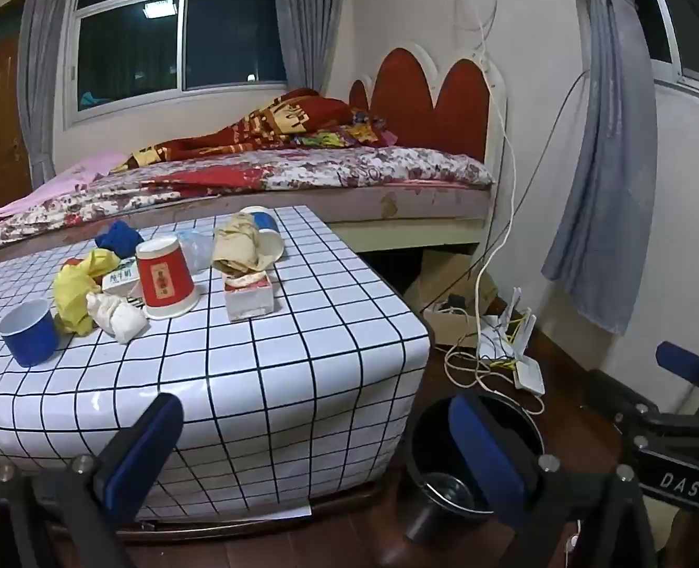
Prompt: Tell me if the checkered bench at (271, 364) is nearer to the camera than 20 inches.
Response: Yes

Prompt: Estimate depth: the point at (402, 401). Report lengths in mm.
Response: 336 millimetres, roughly.

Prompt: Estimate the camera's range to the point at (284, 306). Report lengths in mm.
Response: 349 millimetres, roughly.

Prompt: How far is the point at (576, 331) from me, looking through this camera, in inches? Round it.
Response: Its depth is about 32 inches.

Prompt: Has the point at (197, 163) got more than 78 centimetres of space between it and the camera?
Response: Yes

